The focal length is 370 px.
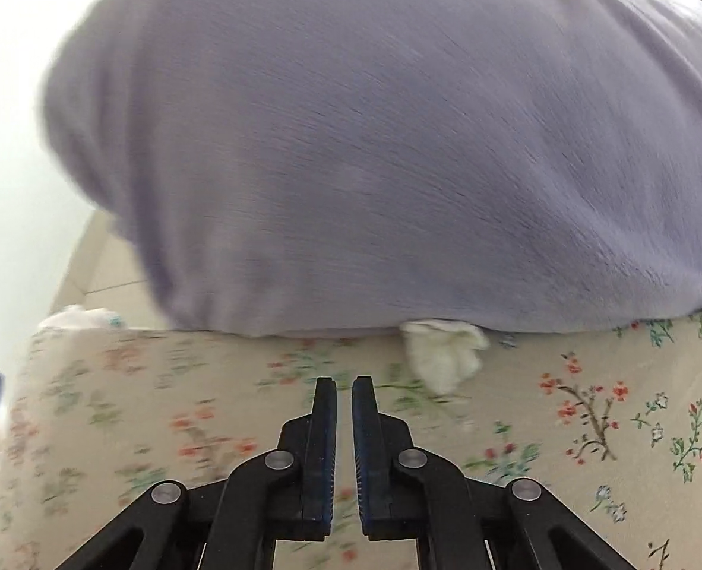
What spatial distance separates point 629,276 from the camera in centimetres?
12.4

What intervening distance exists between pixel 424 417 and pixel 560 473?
7.3 cm

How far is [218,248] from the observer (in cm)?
16.0

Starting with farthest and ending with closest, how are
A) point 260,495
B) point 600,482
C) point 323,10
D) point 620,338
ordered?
1. point 620,338
2. point 600,482
3. point 323,10
4. point 260,495

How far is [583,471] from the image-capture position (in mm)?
131

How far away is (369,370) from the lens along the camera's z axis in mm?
179

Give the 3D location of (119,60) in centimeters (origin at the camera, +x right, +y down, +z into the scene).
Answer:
(-10.5, -10.4, 12.0)

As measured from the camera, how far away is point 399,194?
12.1cm

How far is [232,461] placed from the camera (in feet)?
0.533

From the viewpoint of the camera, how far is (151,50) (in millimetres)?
114

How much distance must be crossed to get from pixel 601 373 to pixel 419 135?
0.487 feet

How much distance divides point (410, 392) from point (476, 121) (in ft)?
0.404

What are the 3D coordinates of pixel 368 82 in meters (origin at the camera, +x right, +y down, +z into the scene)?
(0.006, -0.066, 0.107)

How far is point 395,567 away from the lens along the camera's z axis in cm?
12.4

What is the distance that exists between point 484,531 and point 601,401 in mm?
130

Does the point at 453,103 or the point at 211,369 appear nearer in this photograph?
the point at 453,103

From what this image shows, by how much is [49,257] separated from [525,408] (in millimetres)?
911

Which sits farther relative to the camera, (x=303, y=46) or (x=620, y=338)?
(x=620, y=338)

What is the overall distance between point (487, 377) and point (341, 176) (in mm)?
117

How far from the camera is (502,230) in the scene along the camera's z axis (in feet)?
0.401

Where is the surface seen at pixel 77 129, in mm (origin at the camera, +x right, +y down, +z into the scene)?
(-154, -90, 151)

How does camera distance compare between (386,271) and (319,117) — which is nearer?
(319,117)

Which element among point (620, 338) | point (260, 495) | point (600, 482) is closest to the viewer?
point (260, 495)
